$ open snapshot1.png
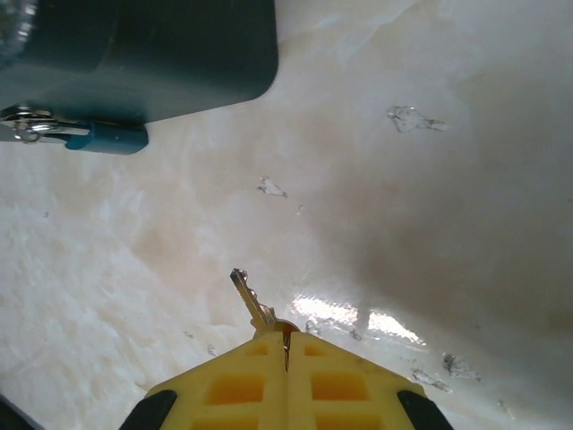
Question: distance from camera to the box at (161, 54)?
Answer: About 0.082 meters

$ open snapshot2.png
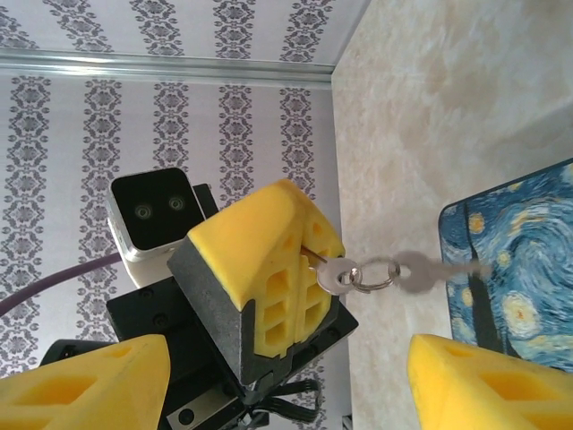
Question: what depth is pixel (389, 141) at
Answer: About 0.483 meters

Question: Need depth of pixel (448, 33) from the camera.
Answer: About 0.349 meters

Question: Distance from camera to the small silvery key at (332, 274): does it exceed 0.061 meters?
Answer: Yes

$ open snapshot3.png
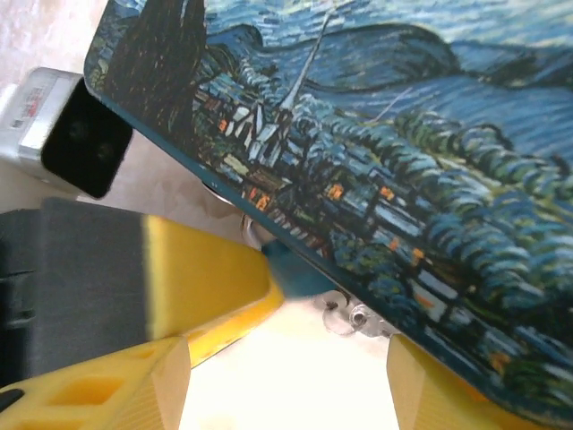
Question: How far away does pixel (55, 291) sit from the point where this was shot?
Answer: About 0.090 meters

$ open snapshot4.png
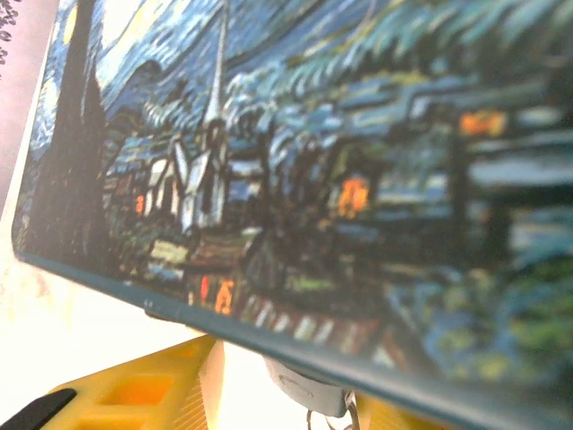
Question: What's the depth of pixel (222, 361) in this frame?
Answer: About 0.091 meters

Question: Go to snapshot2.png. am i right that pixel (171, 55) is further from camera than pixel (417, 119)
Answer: Yes

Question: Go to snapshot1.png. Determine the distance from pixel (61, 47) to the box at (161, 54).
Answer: About 0.022 meters

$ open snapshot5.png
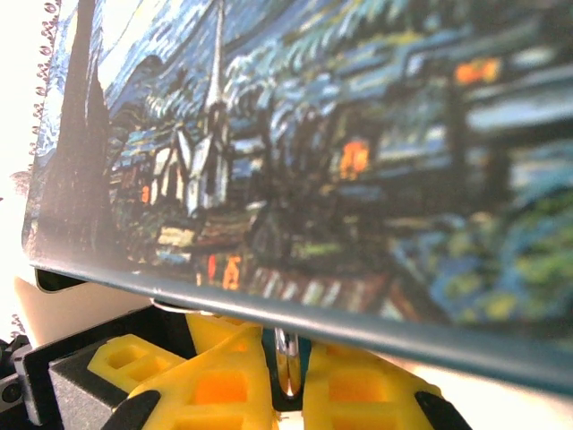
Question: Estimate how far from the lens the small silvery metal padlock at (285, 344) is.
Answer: About 0.075 meters

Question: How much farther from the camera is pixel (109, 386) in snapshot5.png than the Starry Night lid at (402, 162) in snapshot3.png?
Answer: 0.034 meters

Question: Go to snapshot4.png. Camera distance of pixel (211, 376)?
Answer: About 0.080 meters

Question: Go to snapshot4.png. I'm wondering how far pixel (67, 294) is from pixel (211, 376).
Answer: About 0.262 meters

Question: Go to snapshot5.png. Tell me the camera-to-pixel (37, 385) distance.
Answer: About 0.117 meters

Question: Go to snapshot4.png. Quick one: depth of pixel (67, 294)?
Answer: About 0.285 meters

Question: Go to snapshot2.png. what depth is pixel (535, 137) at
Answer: About 0.252 meters

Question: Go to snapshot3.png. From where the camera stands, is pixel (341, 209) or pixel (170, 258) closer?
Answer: Pixel (341, 209)

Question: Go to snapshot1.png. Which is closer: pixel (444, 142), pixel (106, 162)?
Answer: Pixel (444, 142)

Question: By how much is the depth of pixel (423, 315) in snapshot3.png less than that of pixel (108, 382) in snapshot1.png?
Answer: 0.150 meters

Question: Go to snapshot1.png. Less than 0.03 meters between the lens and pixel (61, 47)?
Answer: No

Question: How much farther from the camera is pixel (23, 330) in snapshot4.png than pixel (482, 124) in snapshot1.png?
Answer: 0.259 meters

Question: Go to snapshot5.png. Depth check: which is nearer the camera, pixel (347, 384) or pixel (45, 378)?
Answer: Pixel (347, 384)

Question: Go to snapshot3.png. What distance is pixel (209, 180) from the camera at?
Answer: About 0.088 meters

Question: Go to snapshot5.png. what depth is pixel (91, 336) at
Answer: About 0.133 meters

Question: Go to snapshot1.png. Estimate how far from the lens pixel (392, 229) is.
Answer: About 0.104 meters

